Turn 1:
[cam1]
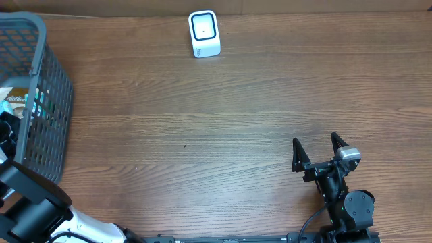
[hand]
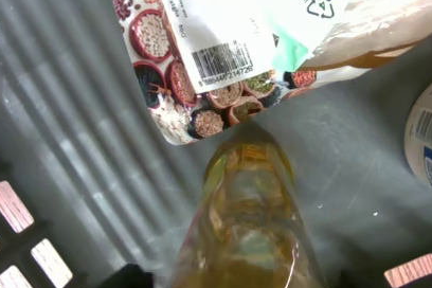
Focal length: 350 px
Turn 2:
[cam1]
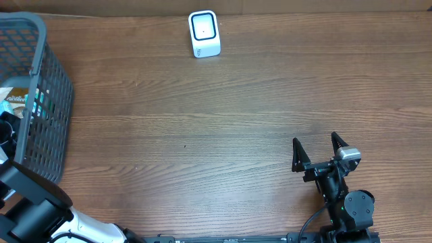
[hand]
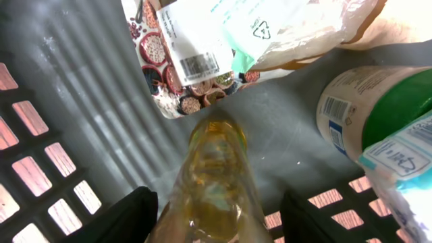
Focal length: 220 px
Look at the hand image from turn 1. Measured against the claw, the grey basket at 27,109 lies left.
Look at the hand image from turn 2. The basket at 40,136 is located 5 inches from the end effector's fingertips.
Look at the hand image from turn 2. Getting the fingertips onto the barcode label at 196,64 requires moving 0 inches left, 2 inches up and 3 inches forward.
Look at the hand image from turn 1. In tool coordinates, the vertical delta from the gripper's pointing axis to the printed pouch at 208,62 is 2 inches up.
